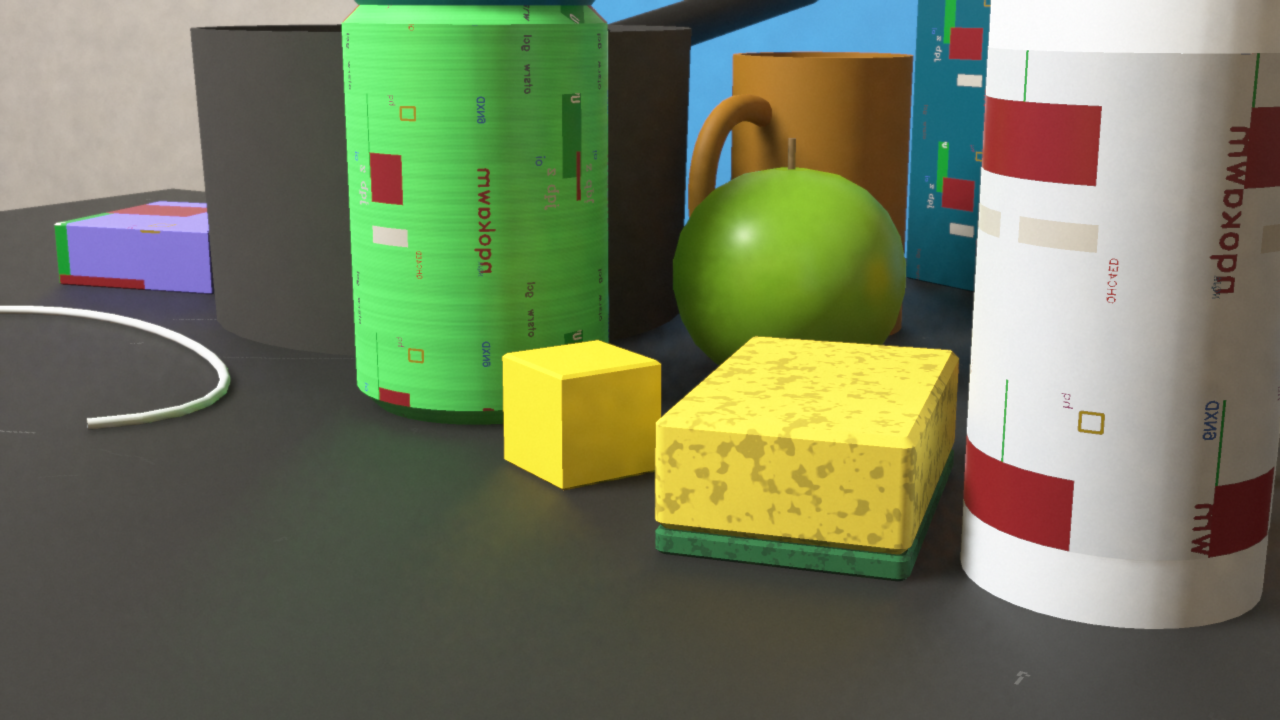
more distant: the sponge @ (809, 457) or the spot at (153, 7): The spot at (153, 7).
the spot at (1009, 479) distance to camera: 0.316 m.
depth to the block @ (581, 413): 0.391 m.
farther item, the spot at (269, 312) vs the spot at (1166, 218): The spot at (269, 312).
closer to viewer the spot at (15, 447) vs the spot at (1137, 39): The spot at (1137, 39).
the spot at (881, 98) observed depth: 0.549 m.
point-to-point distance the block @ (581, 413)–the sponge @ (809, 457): 0.080 m.
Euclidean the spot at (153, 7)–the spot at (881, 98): 3.171 m.
